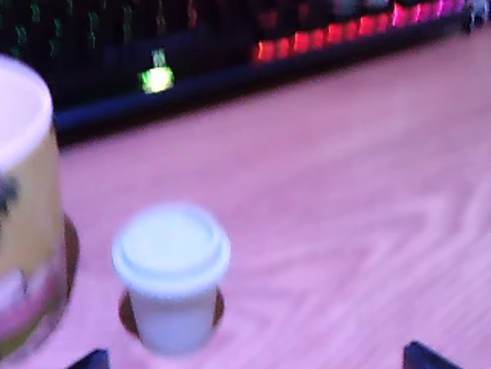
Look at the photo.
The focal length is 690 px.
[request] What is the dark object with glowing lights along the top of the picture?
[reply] A backlit keyboard.
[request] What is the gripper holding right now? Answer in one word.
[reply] Nothing.
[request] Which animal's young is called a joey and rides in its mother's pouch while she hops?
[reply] A kangaroo's young is called a joey.
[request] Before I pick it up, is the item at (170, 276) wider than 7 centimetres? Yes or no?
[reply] no
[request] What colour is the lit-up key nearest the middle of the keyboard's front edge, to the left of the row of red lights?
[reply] It is glowing yellow-green.
